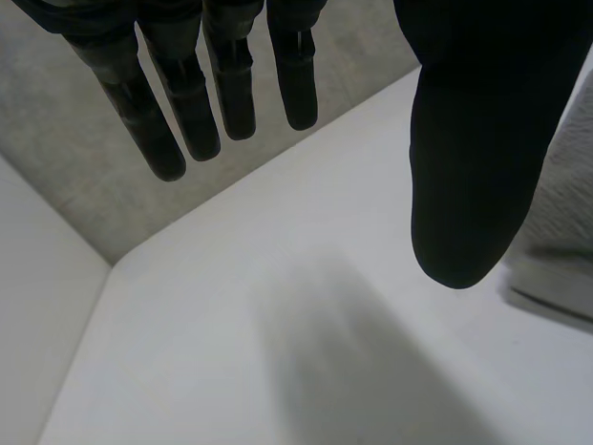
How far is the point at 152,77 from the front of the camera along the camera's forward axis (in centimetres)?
62.3

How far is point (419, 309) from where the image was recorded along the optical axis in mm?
256

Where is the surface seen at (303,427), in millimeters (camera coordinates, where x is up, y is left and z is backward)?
(-126, -4, -228)

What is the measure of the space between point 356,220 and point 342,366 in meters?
0.174

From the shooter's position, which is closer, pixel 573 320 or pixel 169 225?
pixel 573 320

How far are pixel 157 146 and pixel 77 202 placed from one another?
657 mm

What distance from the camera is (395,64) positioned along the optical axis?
70.8 centimetres

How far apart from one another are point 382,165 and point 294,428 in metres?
0.324

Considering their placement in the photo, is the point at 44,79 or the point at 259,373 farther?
the point at 44,79

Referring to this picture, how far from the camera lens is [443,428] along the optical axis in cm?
18.7

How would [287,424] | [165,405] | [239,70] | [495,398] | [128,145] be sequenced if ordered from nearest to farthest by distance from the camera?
1. [239,70]
2. [495,398]
3. [287,424]
4. [165,405]
5. [128,145]

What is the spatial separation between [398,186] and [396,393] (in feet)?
0.784

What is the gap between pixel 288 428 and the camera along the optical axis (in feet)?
0.761

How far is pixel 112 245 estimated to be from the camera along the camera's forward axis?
0.716 meters

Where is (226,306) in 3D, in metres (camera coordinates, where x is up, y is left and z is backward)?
(-0.086, 0.072, -0.386)

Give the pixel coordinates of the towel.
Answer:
(573,205)

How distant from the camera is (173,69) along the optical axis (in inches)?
4.38

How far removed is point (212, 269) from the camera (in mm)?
472
